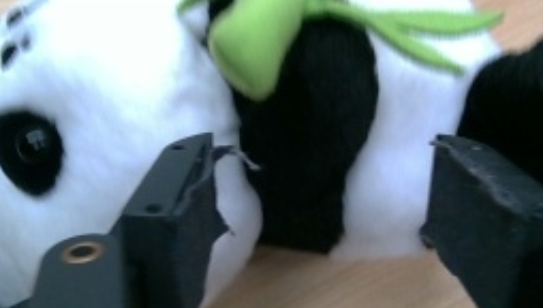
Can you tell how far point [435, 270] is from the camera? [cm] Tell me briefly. From where the picture was taken, point [435, 270] is about 20.6 cm away.
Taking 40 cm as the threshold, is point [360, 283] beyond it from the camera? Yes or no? no
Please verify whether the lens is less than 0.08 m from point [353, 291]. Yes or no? no
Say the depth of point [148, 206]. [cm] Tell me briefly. Looking through the camera, point [148, 206] is about 7.4 cm away.
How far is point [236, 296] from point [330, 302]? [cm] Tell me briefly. distance from point [236, 296] to point [330, 302] is roughly 4.0 cm
